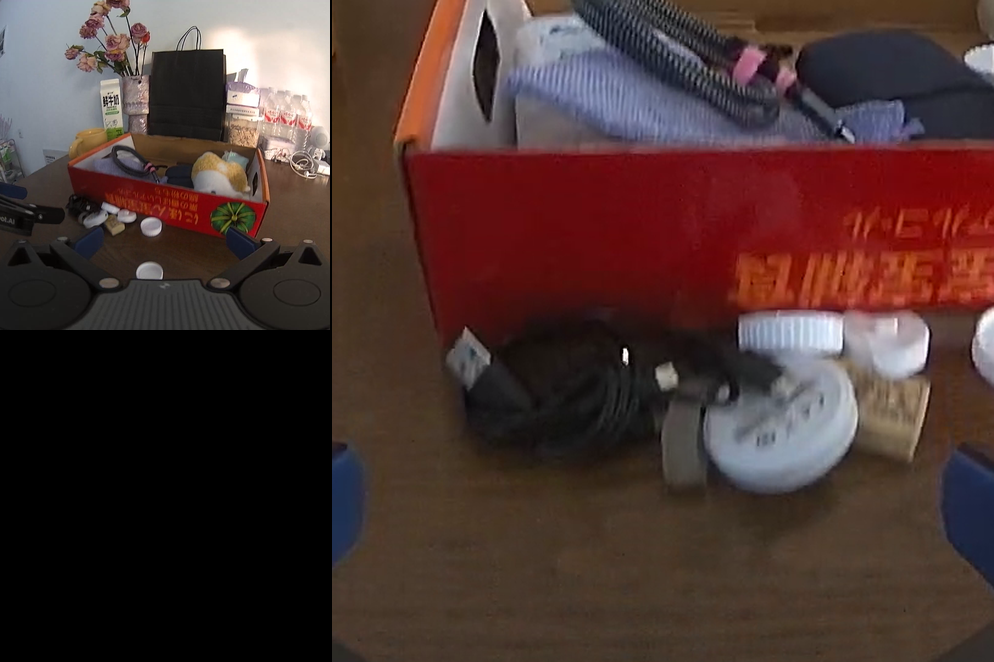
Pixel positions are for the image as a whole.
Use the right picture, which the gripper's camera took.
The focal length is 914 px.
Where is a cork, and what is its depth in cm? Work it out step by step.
Position in the image: (890, 421)
Opposite edges: (870, 455), (885, 379)
Apparent size = √((885 - 870)² + (455 - 379)²) = 77 px
Physical size ≈ 2.1 cm
Depth = focal length · physical size / apparent size = 914 · 2.1 / 77 = 24.9 cm
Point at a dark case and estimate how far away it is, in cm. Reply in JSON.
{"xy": [917, 94], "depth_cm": 34.1}
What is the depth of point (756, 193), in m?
0.237
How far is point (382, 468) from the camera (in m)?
0.234
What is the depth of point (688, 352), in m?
0.248
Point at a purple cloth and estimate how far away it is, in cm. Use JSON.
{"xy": [610, 99], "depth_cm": 26.9}
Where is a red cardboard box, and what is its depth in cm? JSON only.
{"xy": [890, 230], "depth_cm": 25.0}
